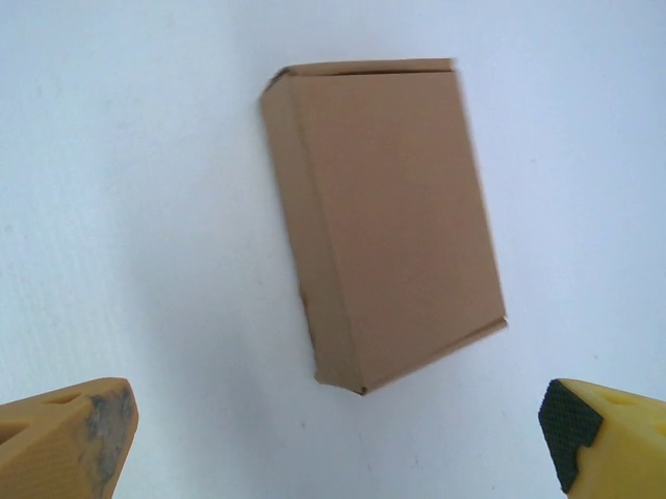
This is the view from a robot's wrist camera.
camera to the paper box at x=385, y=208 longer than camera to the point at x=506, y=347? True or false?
False.

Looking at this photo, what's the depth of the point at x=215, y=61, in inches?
7.9 inches.

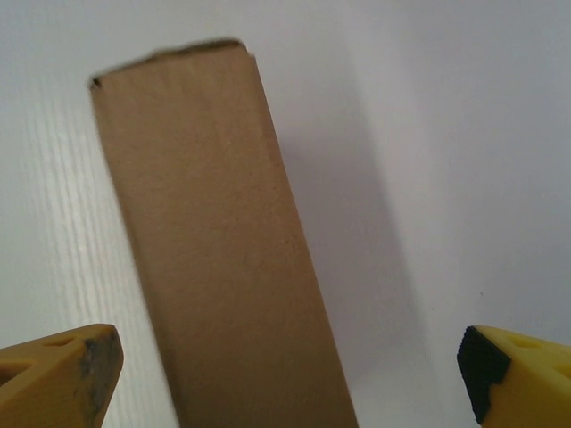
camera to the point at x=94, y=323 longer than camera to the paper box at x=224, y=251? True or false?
True.

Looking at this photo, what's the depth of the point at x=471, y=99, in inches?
8.1 inches.

